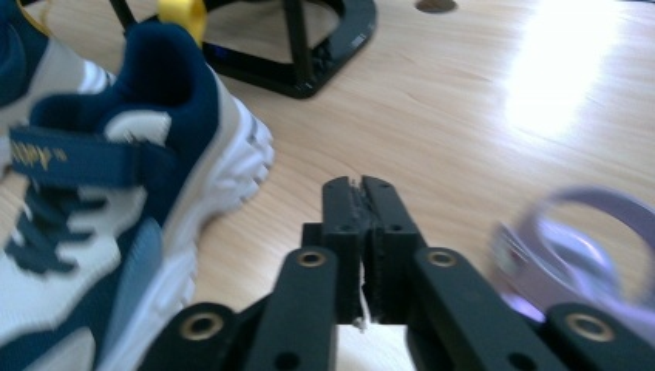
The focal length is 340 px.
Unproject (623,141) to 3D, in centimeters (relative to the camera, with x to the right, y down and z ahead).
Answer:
(21.5, -3.1, 24.1)

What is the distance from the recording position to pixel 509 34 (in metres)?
0.346

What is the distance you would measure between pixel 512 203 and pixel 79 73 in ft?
1.094

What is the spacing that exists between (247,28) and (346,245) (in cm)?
39.0

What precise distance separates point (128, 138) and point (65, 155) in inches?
0.94

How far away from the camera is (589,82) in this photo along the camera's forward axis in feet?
0.940

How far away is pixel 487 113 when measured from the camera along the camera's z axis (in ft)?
0.887

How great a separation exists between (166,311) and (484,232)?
0.184 meters

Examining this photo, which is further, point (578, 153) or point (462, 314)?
point (578, 153)

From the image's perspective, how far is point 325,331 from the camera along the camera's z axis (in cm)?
5.2

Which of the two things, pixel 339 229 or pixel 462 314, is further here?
pixel 339 229

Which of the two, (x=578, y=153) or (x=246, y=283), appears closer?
(x=246, y=283)

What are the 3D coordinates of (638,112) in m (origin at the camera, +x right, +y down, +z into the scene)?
(0.242, -0.057, 0.259)

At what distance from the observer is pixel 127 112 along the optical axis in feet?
0.496

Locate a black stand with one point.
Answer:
(309, 47)

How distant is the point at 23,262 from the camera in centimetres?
14.2

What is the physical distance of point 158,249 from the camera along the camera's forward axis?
0.168 meters

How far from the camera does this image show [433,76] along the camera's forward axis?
30.9 cm
